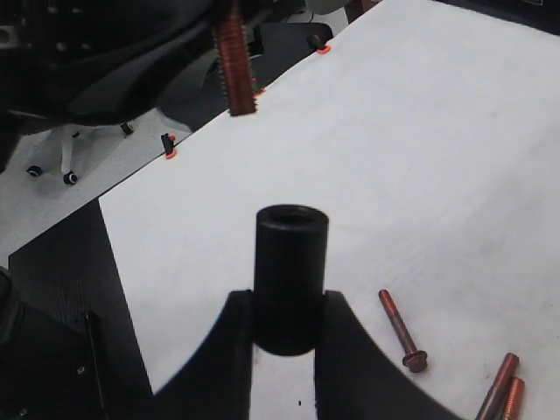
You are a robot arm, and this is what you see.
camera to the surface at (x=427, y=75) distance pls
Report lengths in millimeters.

539 mm.

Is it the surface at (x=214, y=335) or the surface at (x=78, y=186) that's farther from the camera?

Farther: the surface at (x=78, y=186)

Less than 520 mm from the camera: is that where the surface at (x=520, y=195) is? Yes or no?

yes

